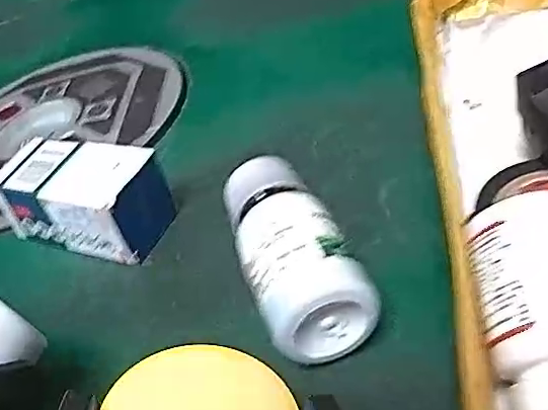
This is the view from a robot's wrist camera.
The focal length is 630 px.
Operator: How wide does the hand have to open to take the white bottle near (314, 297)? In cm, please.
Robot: I'd put it at 3 centimetres.
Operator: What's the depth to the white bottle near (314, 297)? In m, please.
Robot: Maybe 0.18 metres.
